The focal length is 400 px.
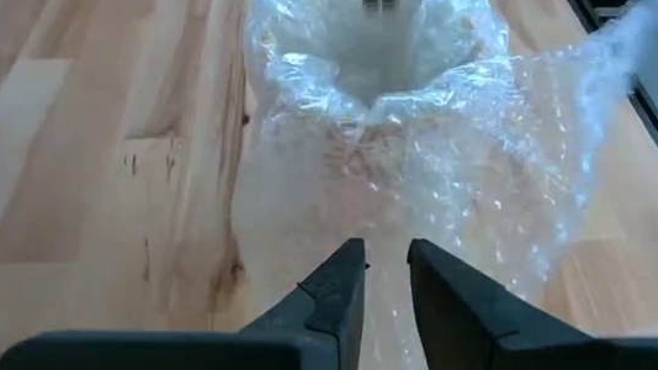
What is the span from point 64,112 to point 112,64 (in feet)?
0.167

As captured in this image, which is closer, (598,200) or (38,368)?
(38,368)

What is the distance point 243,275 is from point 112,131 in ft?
0.445

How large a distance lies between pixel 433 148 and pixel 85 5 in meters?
0.337

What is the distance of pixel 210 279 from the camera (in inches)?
8.28

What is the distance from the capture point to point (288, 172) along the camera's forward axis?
139 mm

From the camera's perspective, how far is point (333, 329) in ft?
0.199

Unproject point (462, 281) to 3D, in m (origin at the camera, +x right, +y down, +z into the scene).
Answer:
(0.026, 0.019, 0.077)

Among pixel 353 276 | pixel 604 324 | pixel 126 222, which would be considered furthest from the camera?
pixel 126 222

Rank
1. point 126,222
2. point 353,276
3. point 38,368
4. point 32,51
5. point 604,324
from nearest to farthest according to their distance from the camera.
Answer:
1. point 38,368
2. point 353,276
3. point 604,324
4. point 126,222
5. point 32,51

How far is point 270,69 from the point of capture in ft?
0.495

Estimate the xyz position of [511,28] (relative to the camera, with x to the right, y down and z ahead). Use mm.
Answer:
(154, -131, 329)

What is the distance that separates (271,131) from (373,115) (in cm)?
3.8

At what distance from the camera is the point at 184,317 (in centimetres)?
20.0

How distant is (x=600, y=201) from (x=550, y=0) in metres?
0.214

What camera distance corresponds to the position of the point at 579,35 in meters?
0.325

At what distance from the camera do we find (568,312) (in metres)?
0.201

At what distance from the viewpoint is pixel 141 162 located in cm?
25.0

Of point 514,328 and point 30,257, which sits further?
point 30,257

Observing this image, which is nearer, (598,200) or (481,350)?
(481,350)

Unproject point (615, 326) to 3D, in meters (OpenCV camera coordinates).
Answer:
(0.148, 0.073, 0.197)

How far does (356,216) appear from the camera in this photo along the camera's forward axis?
0.434ft

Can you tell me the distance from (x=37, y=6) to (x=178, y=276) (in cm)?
27.5
